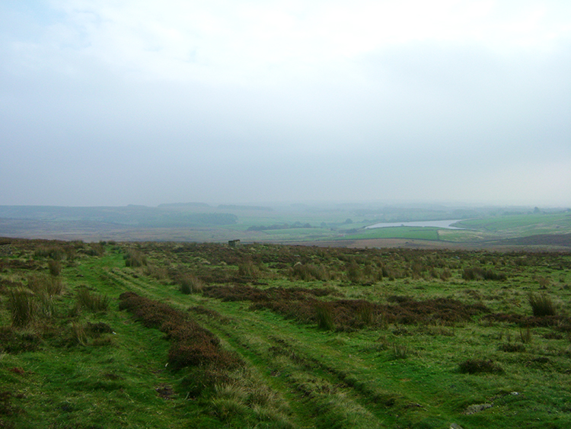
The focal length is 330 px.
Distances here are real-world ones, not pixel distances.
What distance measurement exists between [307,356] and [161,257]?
30.0m

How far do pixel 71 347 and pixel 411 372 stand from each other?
29.3 ft

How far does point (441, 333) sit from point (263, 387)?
275 inches

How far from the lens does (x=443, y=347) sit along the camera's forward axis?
9820mm

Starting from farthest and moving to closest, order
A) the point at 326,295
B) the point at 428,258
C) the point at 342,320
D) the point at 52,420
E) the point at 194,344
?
1. the point at 428,258
2. the point at 326,295
3. the point at 342,320
4. the point at 194,344
5. the point at 52,420

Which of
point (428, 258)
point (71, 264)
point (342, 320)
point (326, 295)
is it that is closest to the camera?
point (342, 320)

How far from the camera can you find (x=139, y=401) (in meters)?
6.62

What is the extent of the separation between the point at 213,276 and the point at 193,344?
1478cm

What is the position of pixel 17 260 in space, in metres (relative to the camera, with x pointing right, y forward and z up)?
(-18.22, 22.41, -3.15)

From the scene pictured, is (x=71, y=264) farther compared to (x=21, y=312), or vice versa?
(x=71, y=264)

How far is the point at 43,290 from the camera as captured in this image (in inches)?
511

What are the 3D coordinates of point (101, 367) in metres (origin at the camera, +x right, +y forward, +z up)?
(-4.34, 7.78, -3.61)

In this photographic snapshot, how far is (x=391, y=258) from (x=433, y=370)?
3293 cm

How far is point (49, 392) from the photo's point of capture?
6375mm

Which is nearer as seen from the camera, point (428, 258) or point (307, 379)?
point (307, 379)

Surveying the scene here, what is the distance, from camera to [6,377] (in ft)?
21.0

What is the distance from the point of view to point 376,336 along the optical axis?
11180mm

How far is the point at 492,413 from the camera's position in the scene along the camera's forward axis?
582 cm

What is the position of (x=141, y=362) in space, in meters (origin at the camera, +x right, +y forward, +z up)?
(-3.85, 8.85, -3.96)

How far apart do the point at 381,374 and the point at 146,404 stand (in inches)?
208

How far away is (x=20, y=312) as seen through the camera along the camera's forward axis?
32.5ft

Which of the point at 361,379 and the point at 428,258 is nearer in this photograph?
the point at 361,379

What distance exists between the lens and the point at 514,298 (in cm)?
1720
